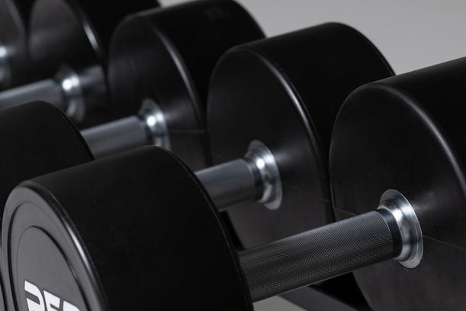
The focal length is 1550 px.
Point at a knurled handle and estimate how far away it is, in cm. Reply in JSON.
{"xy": [319, 254], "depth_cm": 92.1}
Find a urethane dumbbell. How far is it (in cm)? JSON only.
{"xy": [54, 146], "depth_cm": 95.9}
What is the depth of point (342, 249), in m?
0.925
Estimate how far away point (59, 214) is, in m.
0.836
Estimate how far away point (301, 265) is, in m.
0.916
